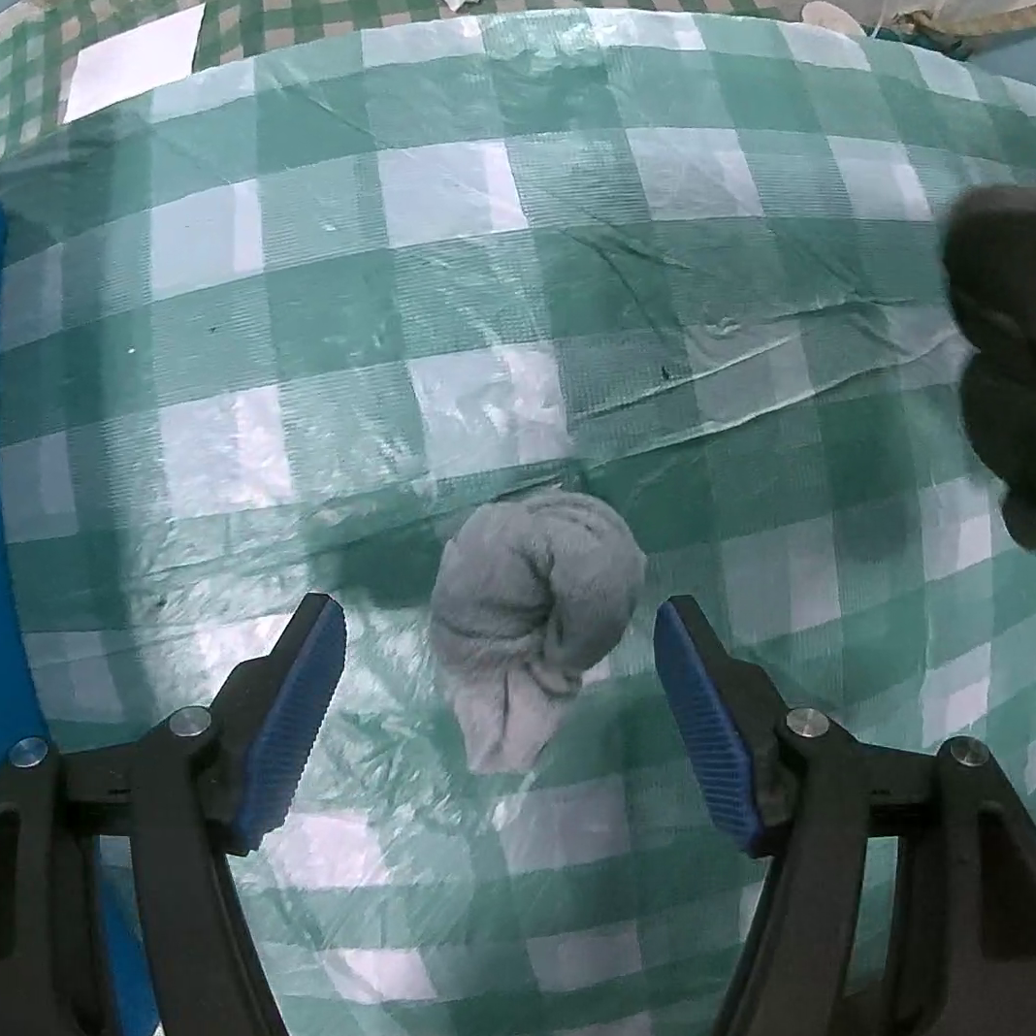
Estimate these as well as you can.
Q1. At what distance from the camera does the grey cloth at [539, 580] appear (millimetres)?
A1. 110 millimetres

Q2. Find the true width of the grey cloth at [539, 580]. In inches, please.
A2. 1.4 inches

